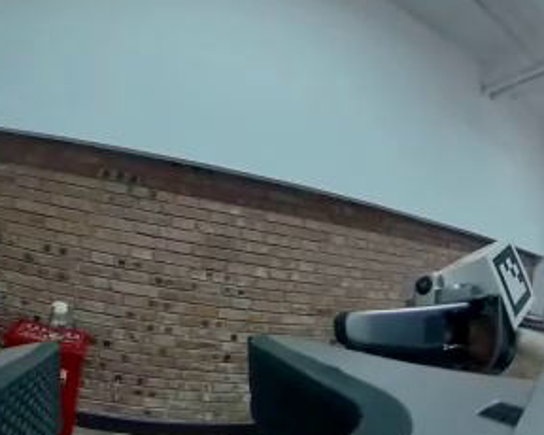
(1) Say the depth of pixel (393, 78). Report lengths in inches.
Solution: Approx. 73.0 in.
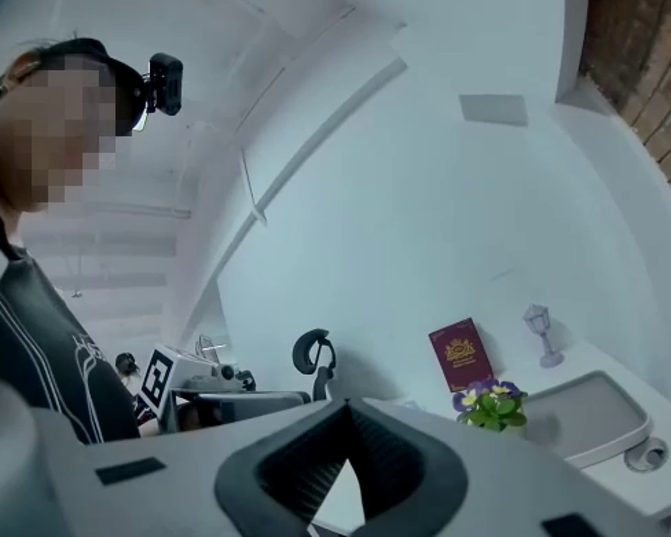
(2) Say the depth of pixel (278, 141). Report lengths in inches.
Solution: Approx. 49.7 in.
